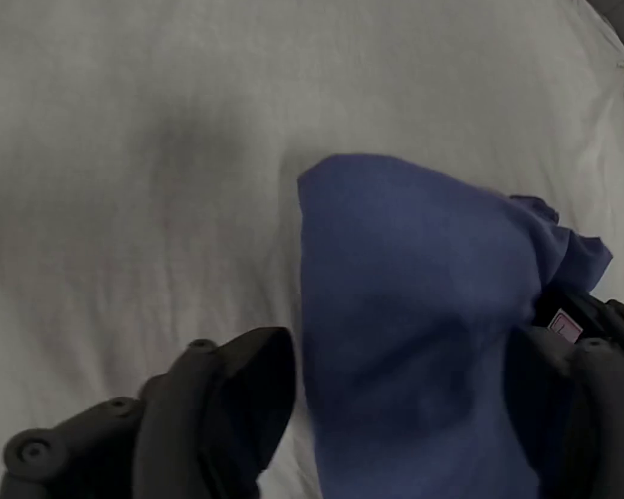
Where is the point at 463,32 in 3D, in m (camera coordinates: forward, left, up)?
(0.242, -0.132, 0.198)

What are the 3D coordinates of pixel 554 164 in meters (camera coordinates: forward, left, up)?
(0.255, -0.227, 0.074)

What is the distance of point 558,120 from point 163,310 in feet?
1.28

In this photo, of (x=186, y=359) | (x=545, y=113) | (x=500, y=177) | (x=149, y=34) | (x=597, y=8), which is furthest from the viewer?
(x=597, y=8)

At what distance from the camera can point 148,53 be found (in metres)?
0.14

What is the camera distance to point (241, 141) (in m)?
0.15

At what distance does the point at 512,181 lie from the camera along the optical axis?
0.722 ft

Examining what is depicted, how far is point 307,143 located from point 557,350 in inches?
5.43

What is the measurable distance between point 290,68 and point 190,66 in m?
0.05

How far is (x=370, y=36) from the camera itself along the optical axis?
19.3 centimetres

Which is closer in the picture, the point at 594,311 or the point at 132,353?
the point at 132,353

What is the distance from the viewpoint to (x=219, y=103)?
0.15 metres

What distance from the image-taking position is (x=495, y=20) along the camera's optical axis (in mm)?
276

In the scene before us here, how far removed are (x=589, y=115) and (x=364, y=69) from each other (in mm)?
366

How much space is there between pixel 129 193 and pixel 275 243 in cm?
6.4

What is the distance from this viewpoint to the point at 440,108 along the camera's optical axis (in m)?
0.20

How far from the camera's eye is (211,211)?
13.8 cm

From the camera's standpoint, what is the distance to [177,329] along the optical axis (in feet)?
0.41

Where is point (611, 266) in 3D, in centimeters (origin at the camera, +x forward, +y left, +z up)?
(26.4, -31.0, -3.6)

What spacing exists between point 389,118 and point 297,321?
0.12 metres

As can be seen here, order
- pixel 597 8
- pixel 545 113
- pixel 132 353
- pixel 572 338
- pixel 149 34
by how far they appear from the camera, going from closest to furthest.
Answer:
pixel 132 353
pixel 149 34
pixel 572 338
pixel 545 113
pixel 597 8

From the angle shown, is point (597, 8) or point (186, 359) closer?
point (186, 359)

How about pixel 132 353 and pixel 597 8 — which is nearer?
pixel 132 353
